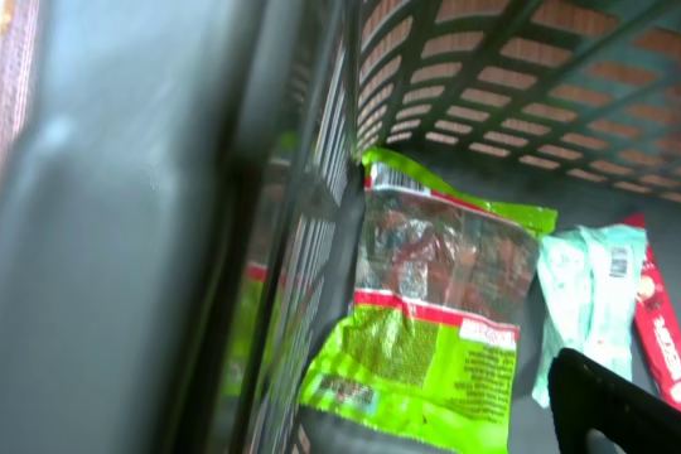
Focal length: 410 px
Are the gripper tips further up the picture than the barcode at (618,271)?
no
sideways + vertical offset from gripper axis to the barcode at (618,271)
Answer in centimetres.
17.7 centimetres to the right / 7.9 centimetres down
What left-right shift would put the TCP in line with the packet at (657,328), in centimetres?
22.0 centimetres to the right
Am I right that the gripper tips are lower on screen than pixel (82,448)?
no
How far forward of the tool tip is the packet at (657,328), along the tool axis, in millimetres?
167 millimetres
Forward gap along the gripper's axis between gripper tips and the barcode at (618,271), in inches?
6.7 inches
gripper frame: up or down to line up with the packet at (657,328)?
down
